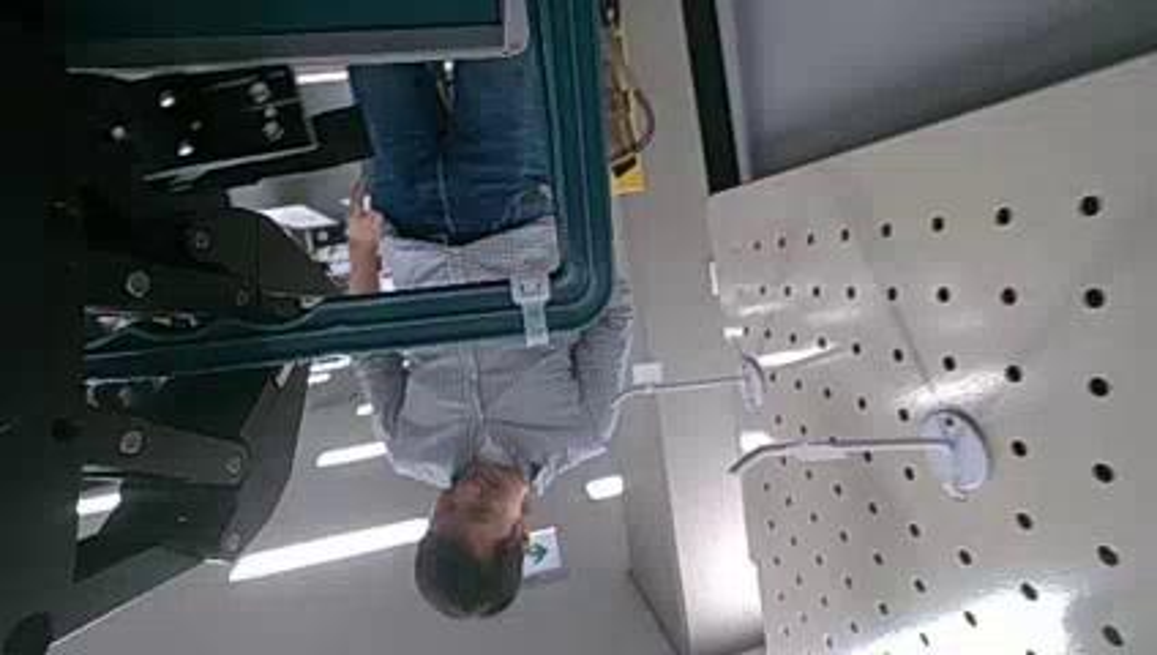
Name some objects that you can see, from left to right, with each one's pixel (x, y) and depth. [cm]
- fluorescent ceiling light: [339, 457]; 318.3 cm
- fluorescent ceiling light: [402, 533]; 299.4 cm
- fluorescent ceiling light: [609, 487]; 341.9 cm
- fluorescent ceiling light: [749, 440]; 44.2 cm
- white pegboard: [997, 266]; 21.5 cm

